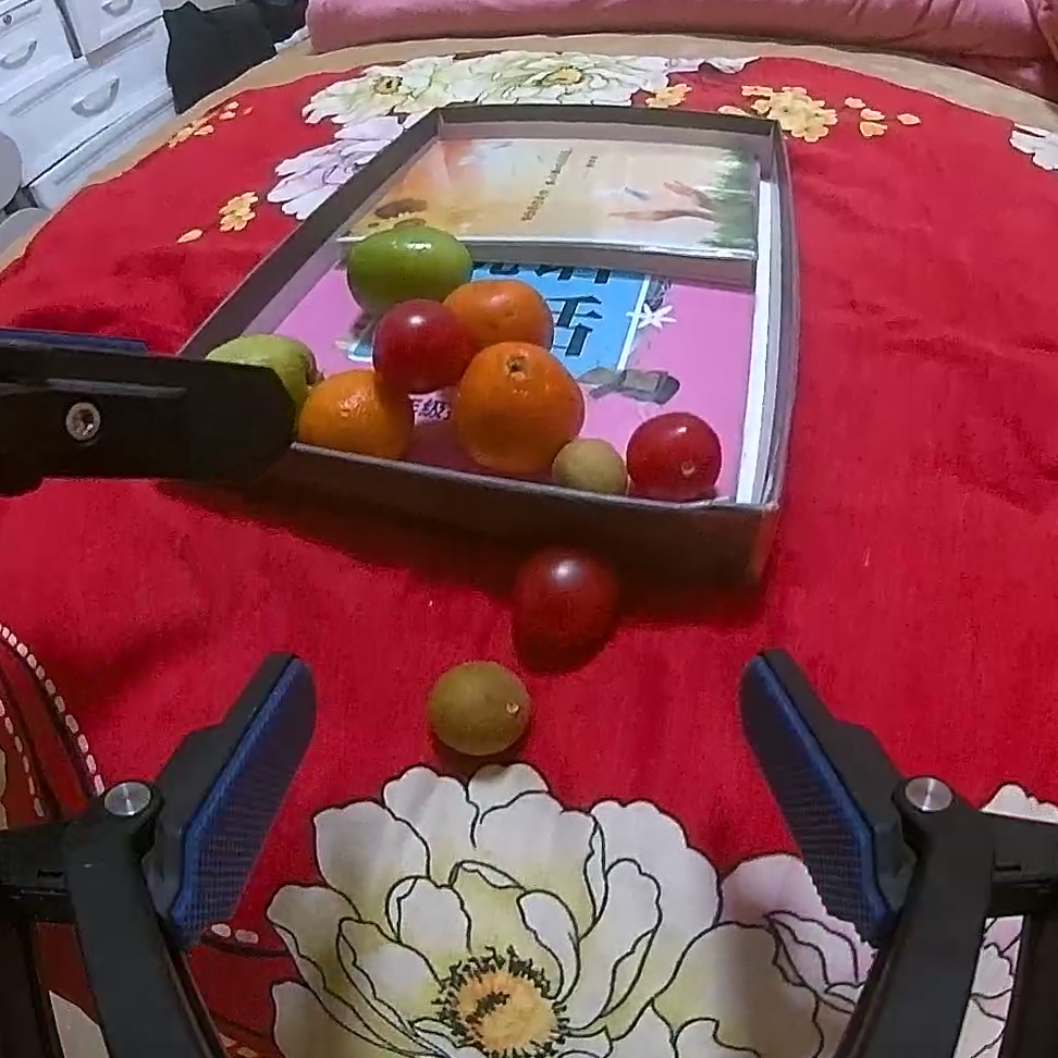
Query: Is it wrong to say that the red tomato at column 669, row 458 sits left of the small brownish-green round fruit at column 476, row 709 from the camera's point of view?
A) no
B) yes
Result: B)
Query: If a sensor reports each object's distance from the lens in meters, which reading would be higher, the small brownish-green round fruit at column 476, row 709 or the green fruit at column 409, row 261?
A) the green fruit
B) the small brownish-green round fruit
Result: A)
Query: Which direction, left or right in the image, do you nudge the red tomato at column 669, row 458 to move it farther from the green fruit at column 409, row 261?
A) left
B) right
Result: B)
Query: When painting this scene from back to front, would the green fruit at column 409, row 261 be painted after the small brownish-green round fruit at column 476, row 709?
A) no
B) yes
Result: A)
